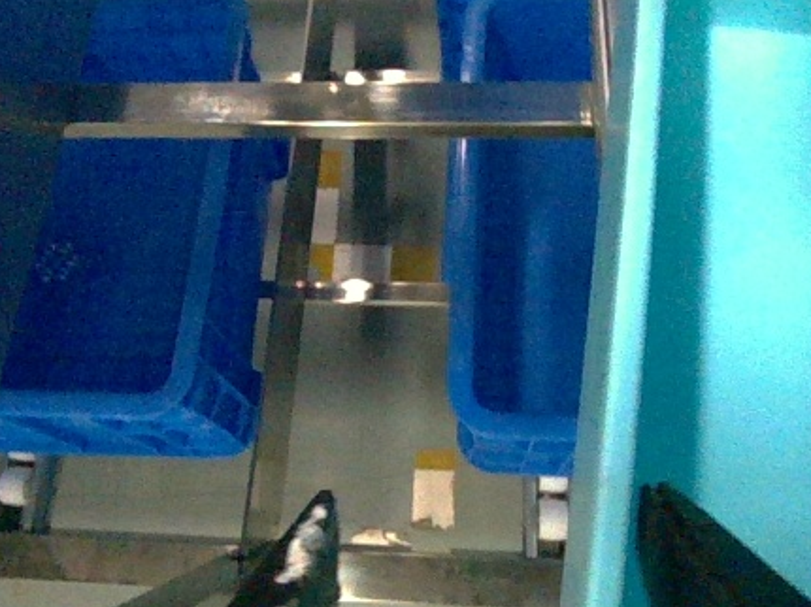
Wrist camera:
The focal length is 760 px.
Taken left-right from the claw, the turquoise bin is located 8 cm right.
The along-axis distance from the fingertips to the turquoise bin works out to 8 cm.
